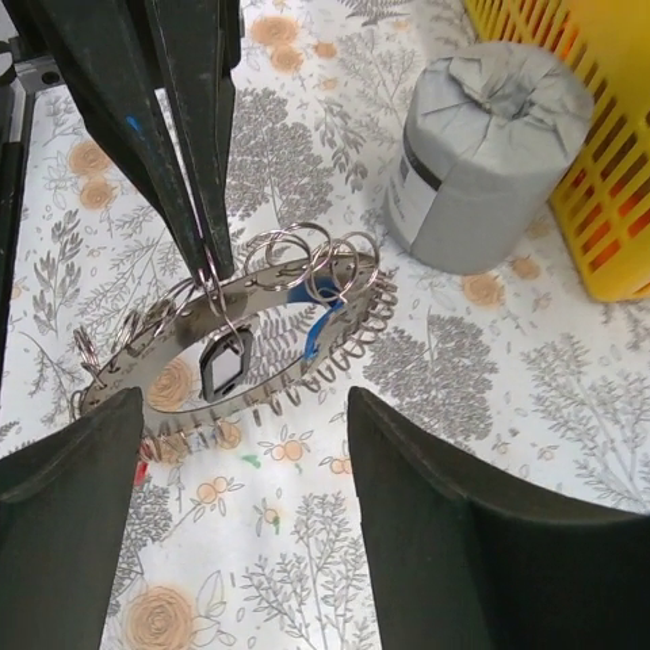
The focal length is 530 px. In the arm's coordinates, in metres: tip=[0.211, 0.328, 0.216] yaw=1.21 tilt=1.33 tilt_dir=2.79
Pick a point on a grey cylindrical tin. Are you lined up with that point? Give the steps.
Grey cylindrical tin: pixel (485, 163)
Spot straight below the gripper: (255, 507)
Gap right in the image ~ 0.131 m
Gap up in the image ~ 0.168 m
Image right, in the arm's axes = (cos(yaw), sin(yaw)) = (cos(1.21), sin(1.21)) = (0.353, 0.936)
Image up, in the arm's axes = (-sin(yaw), cos(yaw)) = (-0.936, 0.353)
Move = gap right * image right + gap up * image up = 0.131 * (0.353, 0.936) + 0.168 * (-0.936, 0.353) = (-0.111, 0.182) m
Goal = tip + move = (0.211, 0.328) + (-0.111, 0.182) = (0.100, 0.510) m
Distance to move = sqrt((-0.111)**2 + 0.182**2) = 0.213 m
Lined up (within 0.02 m)? 0.213 >= 0.02, so no
